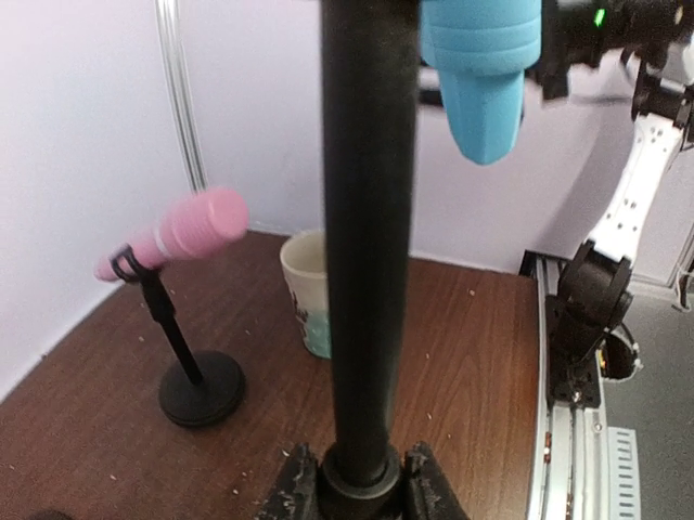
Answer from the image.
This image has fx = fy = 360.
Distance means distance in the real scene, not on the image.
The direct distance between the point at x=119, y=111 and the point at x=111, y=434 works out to 55.5 cm.
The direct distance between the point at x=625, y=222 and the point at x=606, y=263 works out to 5.3 cm.
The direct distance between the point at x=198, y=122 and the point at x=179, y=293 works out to 38.3 cm.
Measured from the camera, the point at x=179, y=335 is 34.9 cm away.
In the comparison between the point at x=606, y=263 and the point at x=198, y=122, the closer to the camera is the point at x=606, y=263.
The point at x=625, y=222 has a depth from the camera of 32.3 cm.
